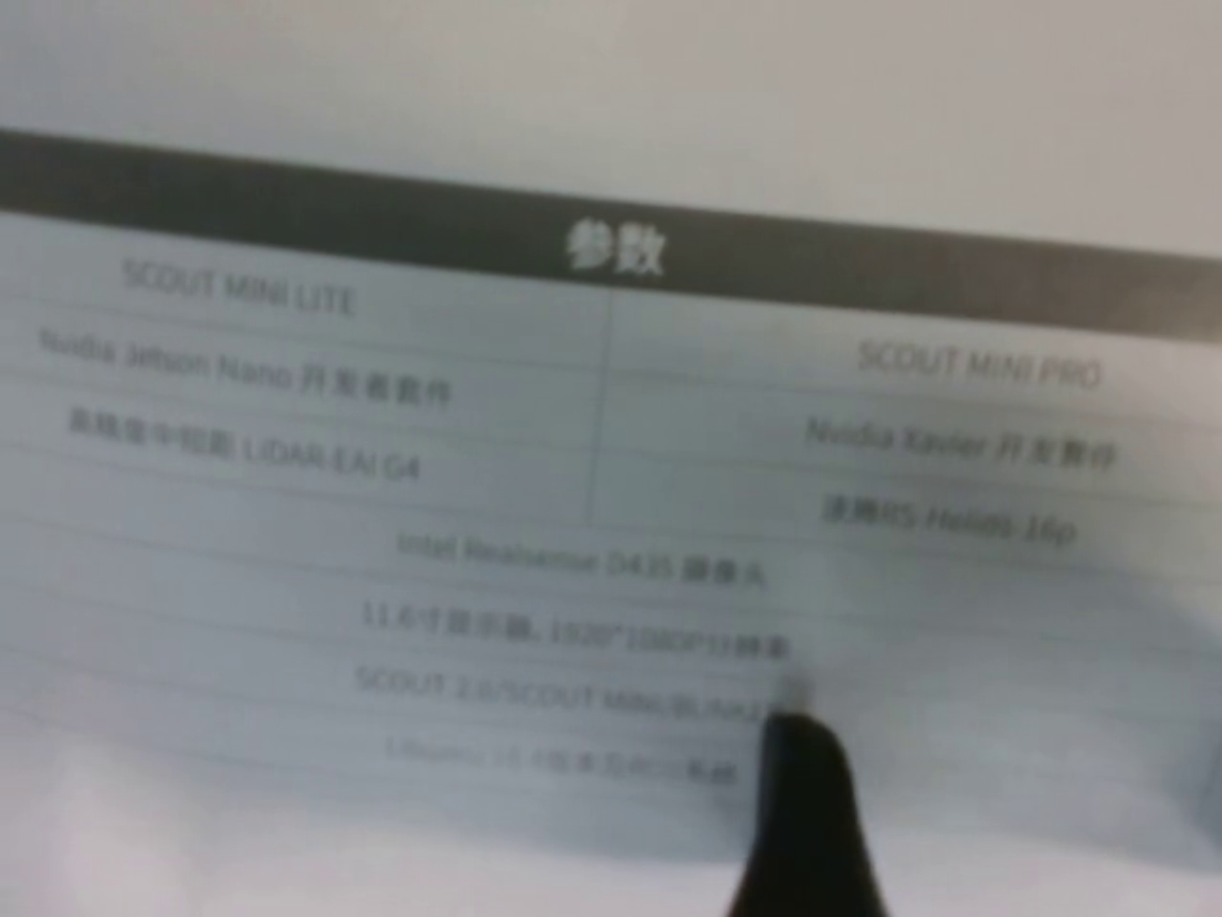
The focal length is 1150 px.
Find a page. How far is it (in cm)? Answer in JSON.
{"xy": [440, 514], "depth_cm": 11.1}
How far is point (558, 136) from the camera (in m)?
0.100
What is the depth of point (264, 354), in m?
0.108
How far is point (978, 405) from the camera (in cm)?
10.4
